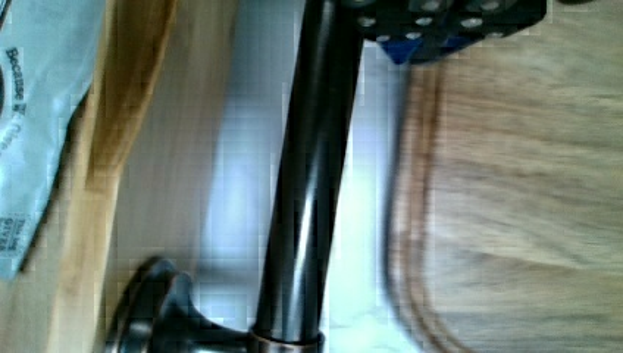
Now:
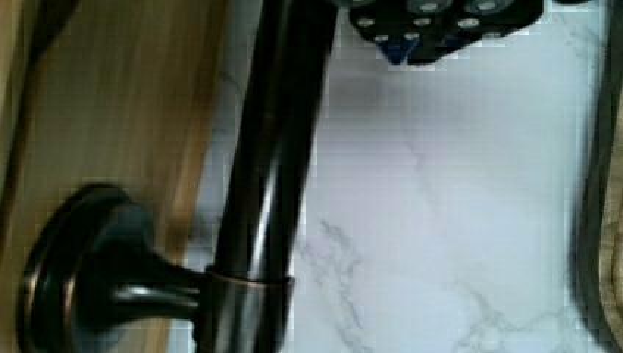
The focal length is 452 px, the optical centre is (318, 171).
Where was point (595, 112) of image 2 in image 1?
[397, 133]
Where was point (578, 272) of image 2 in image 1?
[384, 273]
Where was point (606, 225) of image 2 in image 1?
[397, 232]
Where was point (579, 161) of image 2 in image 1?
[384, 175]
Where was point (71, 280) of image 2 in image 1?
on the gripper
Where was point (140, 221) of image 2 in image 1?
on the gripper
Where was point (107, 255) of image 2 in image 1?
on the gripper
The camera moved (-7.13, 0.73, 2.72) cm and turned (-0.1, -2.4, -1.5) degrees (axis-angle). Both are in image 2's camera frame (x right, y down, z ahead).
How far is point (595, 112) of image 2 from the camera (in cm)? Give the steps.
Match in image 1: (397, 133)
Lens distortion: small
With the camera's turn undone = (397, 133) rotated by (0.1, 2.4, 1.5) degrees = (418, 134)
Disparity in x = 418 − 595 = -177 px
Pixels from centre = 418 − 318 = 100 px
Depth = (focal length × move right − pixels from centre × move ahead) ÷ disparity = (452 × (-7.13) − 100 × 2.72) ÷ (-177) = (-3222.76 − 272) ÷ (-177) = -3494.76 ÷ (-177) = 19.7 cm
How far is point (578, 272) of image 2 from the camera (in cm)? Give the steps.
Match in image 1: (384, 273)
Lens distortion: small
With the camera's turn undone = (384, 273) rotated by (0.1, 2.4, 1.5) degrees = (401, 275)
Disparity in x = 401 − 578 = -177 px
Pixels from centre = 401 − 318 = 83 px
Depth = (focal length × move right − pixels from centre × move ahead) ÷ disparity = (452 × (-7.13) − 83 × 2.72) ÷ (-177) = (-3222.76 − 225.76) ÷ (-177) = -3448.52 ÷ (-177) = 19.5 cm
